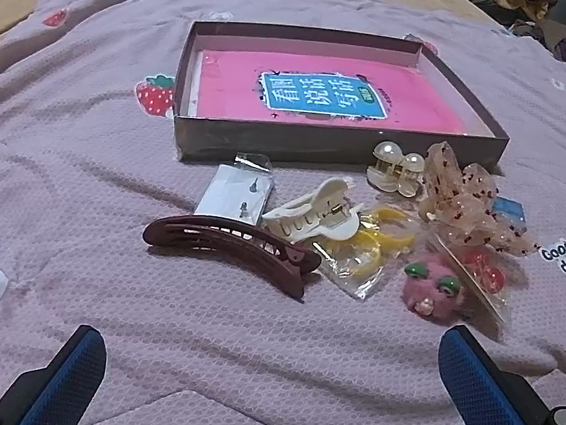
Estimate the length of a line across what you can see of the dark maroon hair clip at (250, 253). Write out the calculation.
Real size ≈ 9.7 cm
Opposite edges: (158, 219), (307, 274)
Size in the image = √((307 − 158)² + (274 − 219)²) = 159 px
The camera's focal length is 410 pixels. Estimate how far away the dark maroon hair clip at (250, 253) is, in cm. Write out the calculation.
Depth = focal length × real size / size in the image = 410 × 9.7 / 159 = 25.0 cm
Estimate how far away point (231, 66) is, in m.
0.441
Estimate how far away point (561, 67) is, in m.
0.645
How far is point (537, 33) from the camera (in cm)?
137.5
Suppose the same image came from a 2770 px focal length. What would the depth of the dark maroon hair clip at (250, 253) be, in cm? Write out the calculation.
Depth = focal length × real size / size in the image = 2770 × 9.7 / 159 = 169.0 cm
